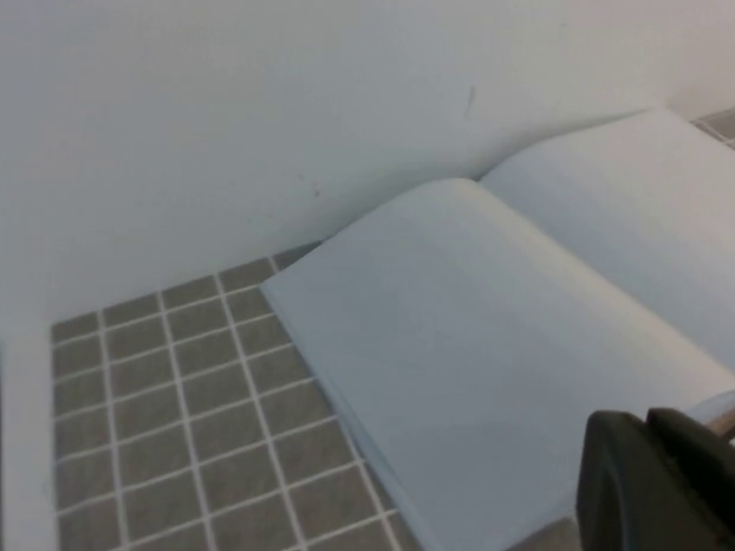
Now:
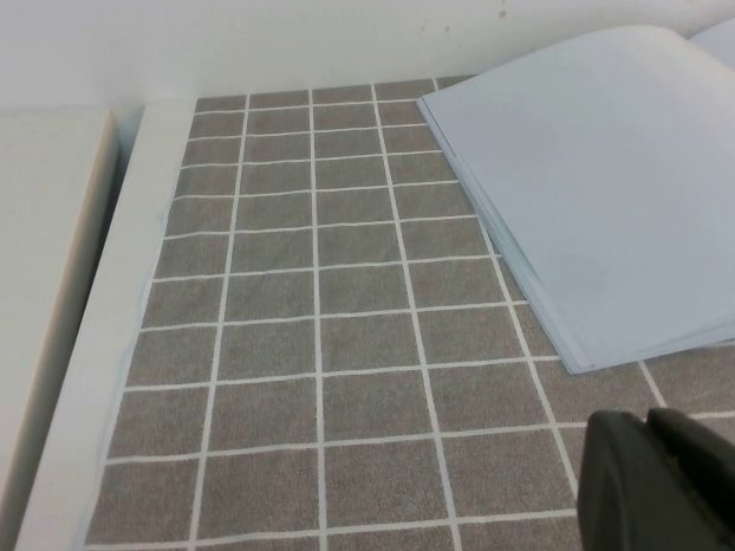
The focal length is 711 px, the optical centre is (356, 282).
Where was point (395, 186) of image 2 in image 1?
[260, 396]
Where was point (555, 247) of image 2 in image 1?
[409, 443]
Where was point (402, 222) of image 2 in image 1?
[274, 440]
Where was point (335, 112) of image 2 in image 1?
[187, 316]
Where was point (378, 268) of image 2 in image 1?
[262, 503]
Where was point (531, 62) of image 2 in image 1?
[352, 232]
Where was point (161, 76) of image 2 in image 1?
[9, 318]
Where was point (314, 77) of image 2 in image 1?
[160, 278]
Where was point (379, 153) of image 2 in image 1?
[238, 358]
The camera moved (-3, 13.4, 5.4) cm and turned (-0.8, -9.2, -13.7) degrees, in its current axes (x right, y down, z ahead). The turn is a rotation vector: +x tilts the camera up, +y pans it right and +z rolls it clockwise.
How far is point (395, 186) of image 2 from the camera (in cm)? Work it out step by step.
In image 1: (260, 396)
Lens distortion: small
Corrected for the turn = (260, 396) rotated by (0.8, 9.2, 13.7) degrees = (351, 373)
Parallax in y = 373 - 186 = 187 px
Pixels from centre = 373 - 282 = 91 px
Depth = (focal length * move down - pixels from centre * move ahead) / parallax = (711 * 13.4 - 91 * 5.4) / 187 = (9527.4 - 491.4) / 187 = 9036 / 187 = 48.3 cm
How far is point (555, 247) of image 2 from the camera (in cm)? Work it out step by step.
In image 1: (409, 443)
Lens distortion: small
Corrected for the turn = (409, 443) rotated by (0.8, 9.2, 13.7) degrees = (485, 458)
Parallax in y = 458 - 247 = 211 px
Pixels from centre = 458 - 282 = 176 px
Depth = (focal length * move down - pixels from centre * move ahead) / parallax = (711 * 13.4 - 176 * 5.4) / 211 = (9527.4 - 950.4) / 211 = 8577 / 211 = 40.6 cm
